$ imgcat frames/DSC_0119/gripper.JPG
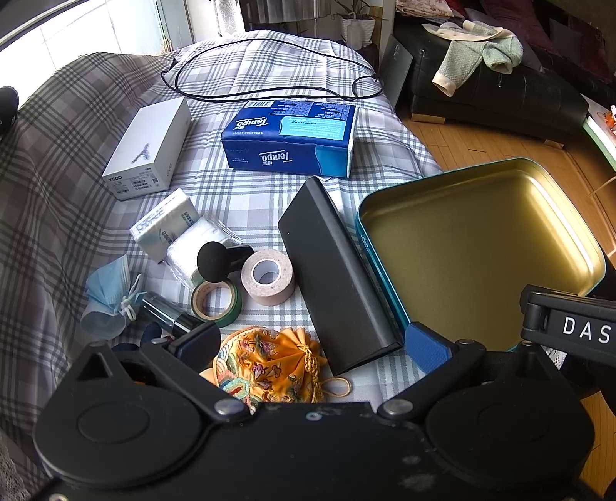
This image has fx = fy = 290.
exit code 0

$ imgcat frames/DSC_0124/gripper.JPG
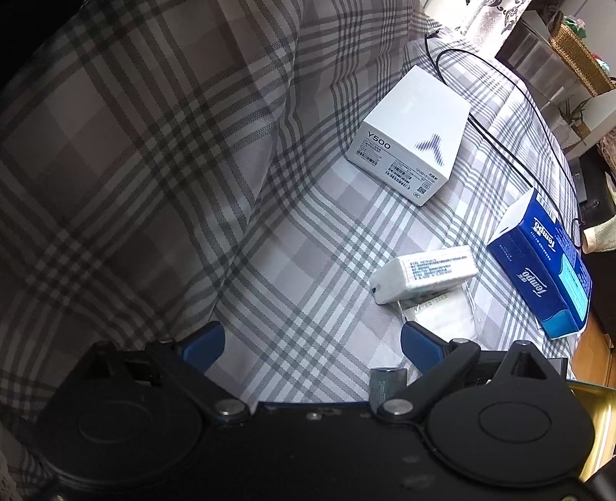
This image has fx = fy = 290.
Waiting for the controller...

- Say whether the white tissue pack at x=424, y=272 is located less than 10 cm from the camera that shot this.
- No
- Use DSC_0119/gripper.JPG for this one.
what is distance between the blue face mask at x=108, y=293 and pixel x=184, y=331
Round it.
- Approximately 9 cm
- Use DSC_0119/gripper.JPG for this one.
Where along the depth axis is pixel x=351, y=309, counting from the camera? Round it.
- Approximately 21 cm
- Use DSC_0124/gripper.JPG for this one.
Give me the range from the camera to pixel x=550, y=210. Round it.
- Approximately 25 cm
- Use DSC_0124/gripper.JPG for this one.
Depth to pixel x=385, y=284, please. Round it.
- Approximately 21 cm
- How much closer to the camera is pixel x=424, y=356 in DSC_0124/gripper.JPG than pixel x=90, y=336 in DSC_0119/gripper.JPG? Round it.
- 13 cm
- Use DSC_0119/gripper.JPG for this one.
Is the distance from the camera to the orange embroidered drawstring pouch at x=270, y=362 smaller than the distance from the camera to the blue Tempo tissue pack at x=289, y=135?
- Yes
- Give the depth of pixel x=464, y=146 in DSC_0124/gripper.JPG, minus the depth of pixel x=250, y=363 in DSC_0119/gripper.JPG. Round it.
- 15 cm
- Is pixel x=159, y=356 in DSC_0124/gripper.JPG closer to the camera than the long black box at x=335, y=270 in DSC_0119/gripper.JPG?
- Yes
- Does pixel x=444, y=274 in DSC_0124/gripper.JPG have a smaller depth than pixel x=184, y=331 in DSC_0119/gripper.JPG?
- Yes
